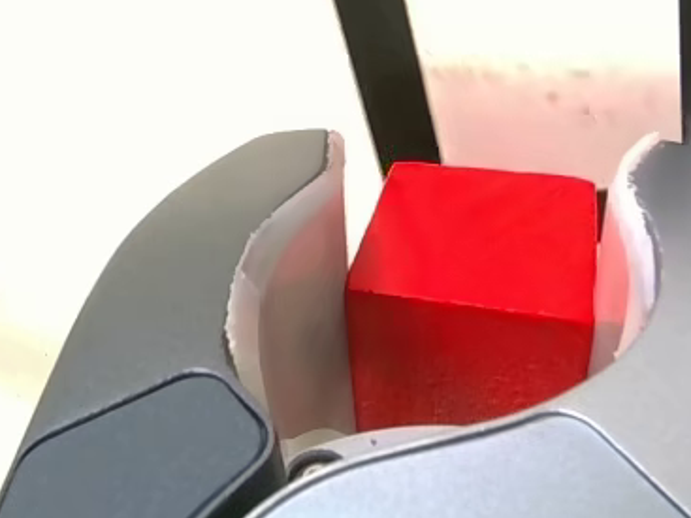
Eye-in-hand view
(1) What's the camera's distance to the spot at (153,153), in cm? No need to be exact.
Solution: Roughly 22cm from the viewpoint.
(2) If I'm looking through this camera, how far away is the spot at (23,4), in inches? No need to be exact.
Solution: Depth: 8in.
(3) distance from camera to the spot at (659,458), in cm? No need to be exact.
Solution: Estimated at 6cm.
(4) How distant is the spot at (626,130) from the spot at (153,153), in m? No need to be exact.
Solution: I'd say 0.13m.
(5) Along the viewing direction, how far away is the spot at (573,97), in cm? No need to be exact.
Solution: Roughly 18cm.
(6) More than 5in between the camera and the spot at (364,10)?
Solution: Yes
